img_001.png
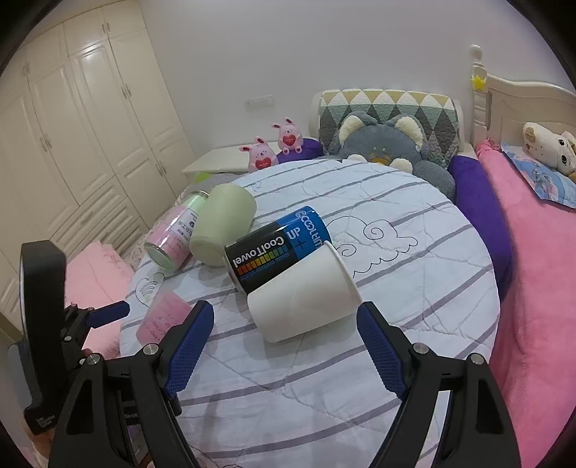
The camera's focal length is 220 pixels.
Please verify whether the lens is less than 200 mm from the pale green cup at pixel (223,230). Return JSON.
{"answer": false}
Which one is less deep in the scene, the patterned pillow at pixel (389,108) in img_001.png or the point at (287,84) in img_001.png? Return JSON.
{"answer": "patterned pillow at pixel (389,108) in img_001.png"}
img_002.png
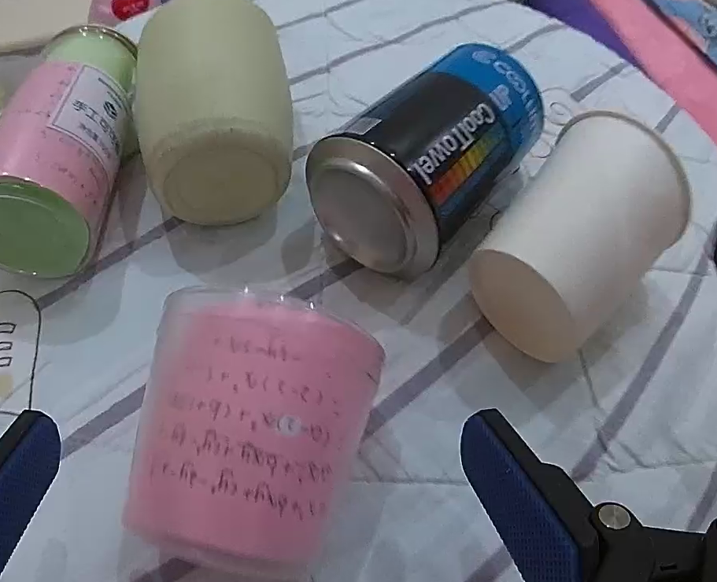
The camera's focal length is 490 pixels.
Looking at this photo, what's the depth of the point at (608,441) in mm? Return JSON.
{"answer_mm": 166}
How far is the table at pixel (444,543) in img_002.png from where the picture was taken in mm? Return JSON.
{"answer_mm": 144}
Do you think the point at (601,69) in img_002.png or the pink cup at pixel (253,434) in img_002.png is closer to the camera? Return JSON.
{"answer": "pink cup at pixel (253,434) in img_002.png"}
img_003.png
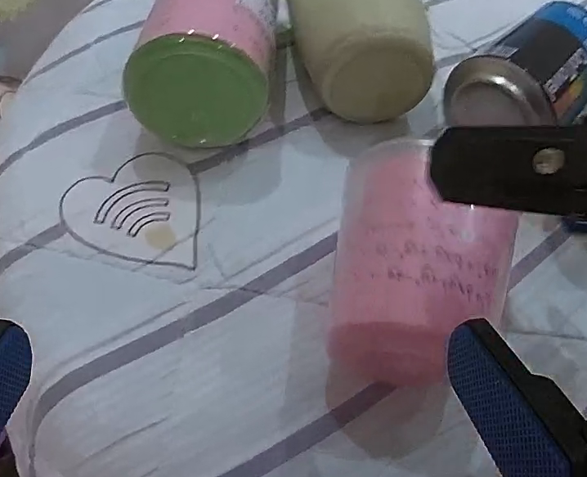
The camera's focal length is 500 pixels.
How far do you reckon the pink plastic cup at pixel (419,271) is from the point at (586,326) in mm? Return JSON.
{"answer_mm": 109}
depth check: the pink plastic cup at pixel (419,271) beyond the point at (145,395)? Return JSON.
{"answer": false}
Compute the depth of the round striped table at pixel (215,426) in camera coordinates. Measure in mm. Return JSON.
{"answer_mm": 164}
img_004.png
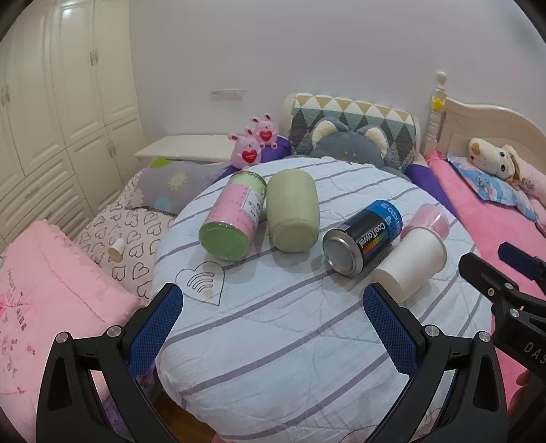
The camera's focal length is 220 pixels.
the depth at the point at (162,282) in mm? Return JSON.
{"answer_mm": 248}
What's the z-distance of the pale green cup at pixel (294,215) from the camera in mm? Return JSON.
{"answer_mm": 261}
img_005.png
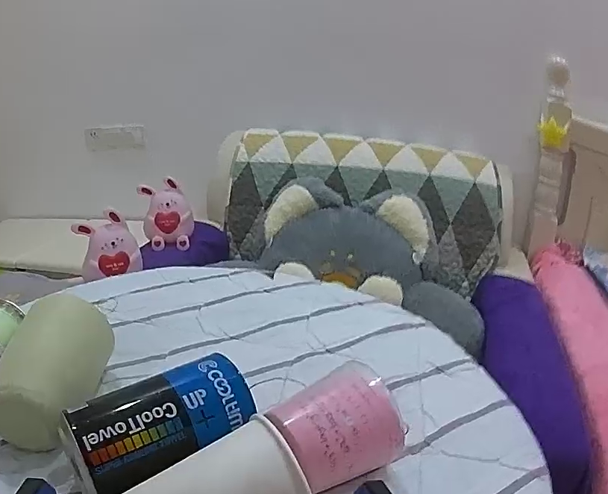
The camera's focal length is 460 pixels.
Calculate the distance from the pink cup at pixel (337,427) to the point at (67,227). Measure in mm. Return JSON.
{"answer_mm": 1520}
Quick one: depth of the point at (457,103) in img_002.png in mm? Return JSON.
{"answer_mm": 180}
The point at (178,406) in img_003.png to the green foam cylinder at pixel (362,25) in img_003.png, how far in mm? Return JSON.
{"answer_mm": 178}
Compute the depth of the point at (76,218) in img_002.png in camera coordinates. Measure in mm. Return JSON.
{"answer_mm": 162}
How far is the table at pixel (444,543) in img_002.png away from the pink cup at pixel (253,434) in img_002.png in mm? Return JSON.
{"answer_mm": 83}
